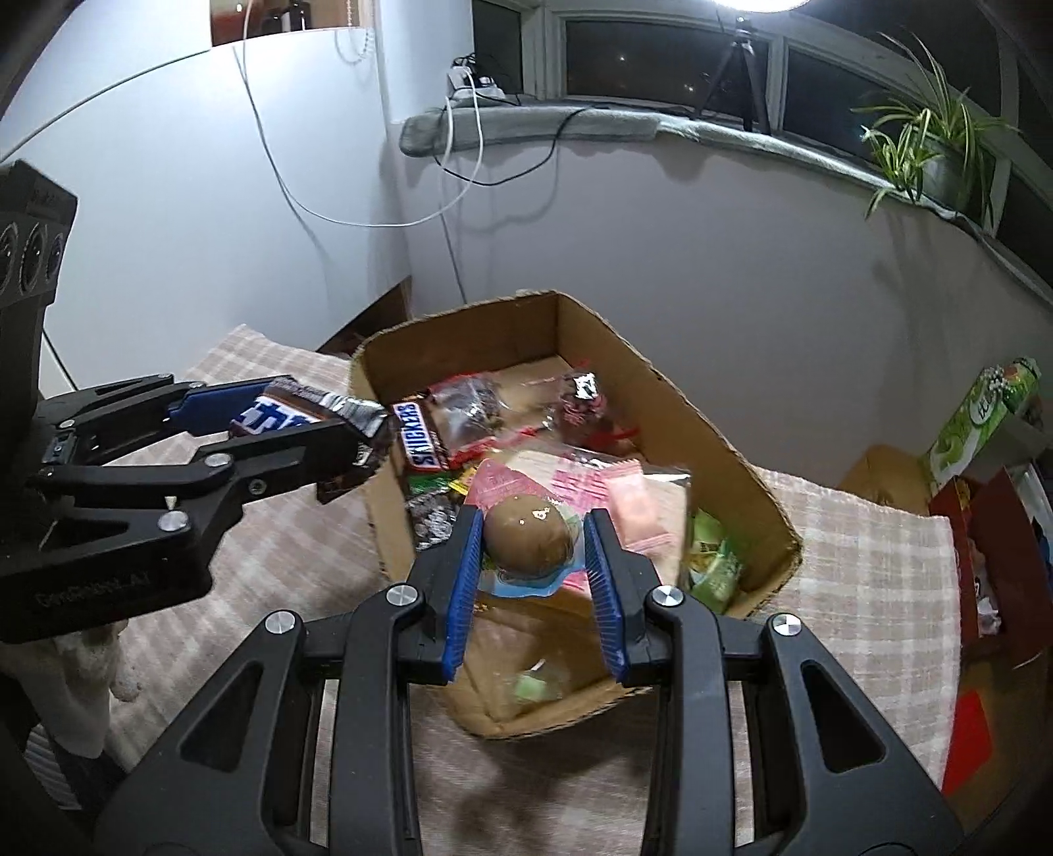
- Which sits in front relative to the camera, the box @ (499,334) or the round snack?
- the round snack
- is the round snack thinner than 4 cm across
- yes
